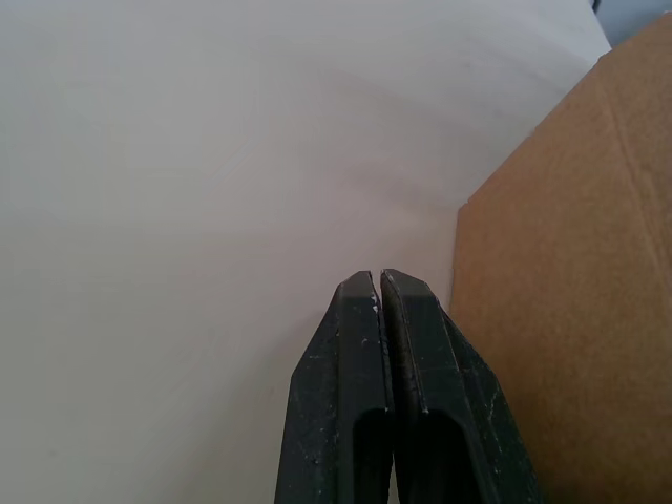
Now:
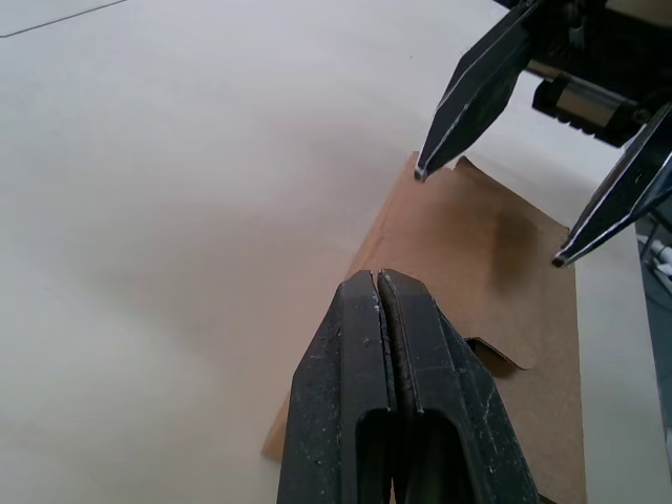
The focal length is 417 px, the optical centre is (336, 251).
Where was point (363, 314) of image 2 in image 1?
on the gripper
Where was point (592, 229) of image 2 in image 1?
moved
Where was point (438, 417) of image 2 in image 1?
on the gripper
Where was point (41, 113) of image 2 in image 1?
out of view
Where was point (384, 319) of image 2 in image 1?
on the gripper
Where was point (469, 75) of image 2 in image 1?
moved
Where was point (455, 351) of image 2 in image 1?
on the gripper
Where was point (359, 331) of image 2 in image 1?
on the gripper
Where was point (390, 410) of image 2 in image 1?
on the gripper
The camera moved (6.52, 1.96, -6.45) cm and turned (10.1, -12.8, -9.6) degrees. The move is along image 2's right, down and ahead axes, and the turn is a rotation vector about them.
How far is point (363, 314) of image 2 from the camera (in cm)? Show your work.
Match in image 1: it moves with the camera, so can't triangulate
Depth ≈ 7.3 cm
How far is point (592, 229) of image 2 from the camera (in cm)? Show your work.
Match in image 1: it moved, so can't triangulate
Depth ≈ 9.7 cm
